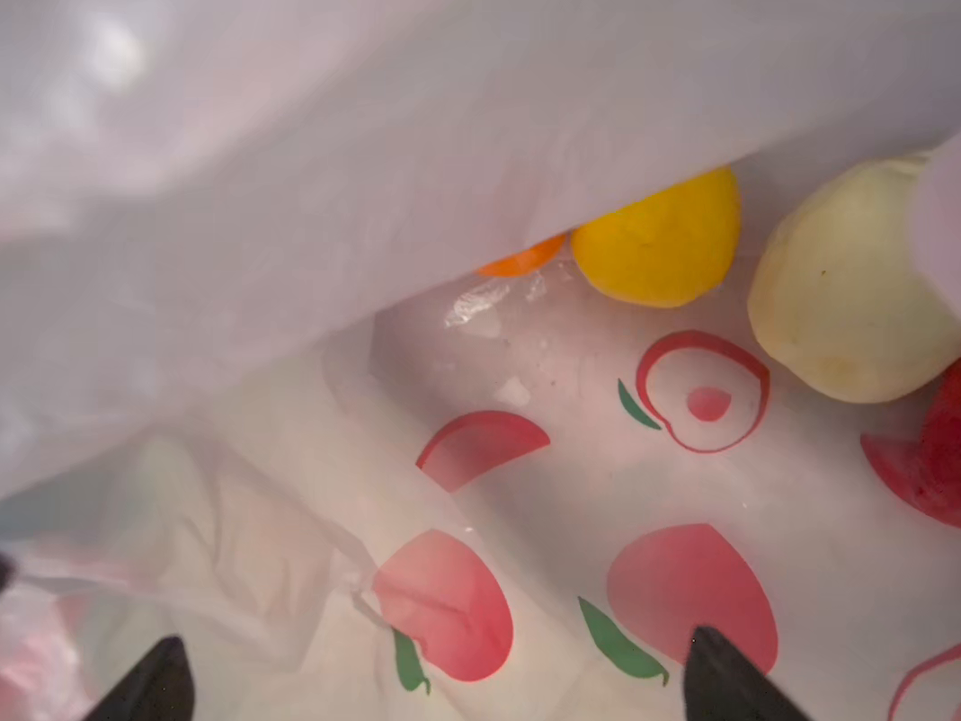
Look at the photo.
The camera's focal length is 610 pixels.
1. Is the round yellow toy fruit at (651, 253) right or left of the gripper's fingertips from this viewpoint? Return JSON.
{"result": "right"}
2. If the round yellow toy fruit at (651, 253) stays put, which way does the pale fruit at (849, 316) go to reach it, right or left? Return JSON.
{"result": "left"}
